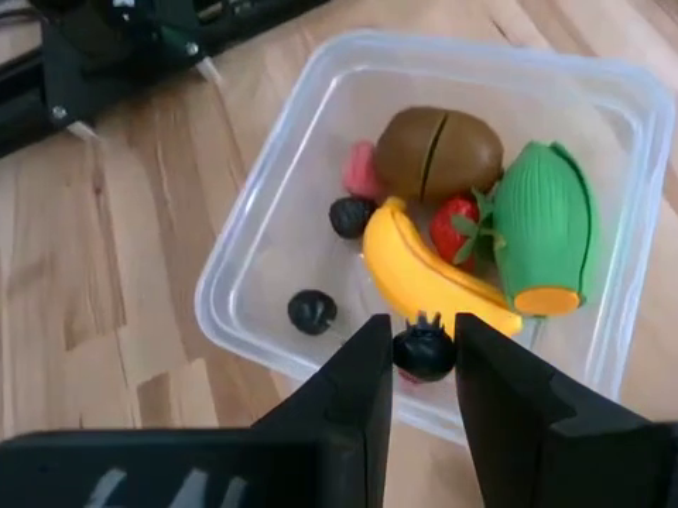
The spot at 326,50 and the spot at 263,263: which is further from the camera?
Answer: Looks like the spot at 263,263.
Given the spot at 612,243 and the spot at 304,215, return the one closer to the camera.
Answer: The spot at 612,243 is closer.
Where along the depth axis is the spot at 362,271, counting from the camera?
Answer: Looks like 24.8 cm.
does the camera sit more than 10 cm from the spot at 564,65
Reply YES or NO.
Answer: YES
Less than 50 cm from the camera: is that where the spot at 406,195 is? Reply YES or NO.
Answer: YES
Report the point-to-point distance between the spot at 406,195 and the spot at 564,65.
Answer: ~9.7 cm
